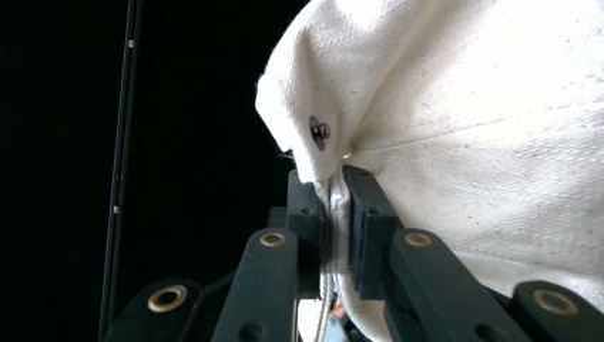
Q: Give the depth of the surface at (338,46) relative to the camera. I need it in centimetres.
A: It's 9.1 centimetres away.
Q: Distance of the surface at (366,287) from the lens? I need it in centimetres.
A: It's 7.8 centimetres away.
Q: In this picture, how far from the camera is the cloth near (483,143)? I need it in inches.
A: Close to 4.8 inches.
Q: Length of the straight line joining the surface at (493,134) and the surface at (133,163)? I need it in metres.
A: Somewhere around 1.106 metres.
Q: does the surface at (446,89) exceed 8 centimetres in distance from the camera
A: yes
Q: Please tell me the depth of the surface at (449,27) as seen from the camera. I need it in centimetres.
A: Somewhere near 11.5 centimetres.
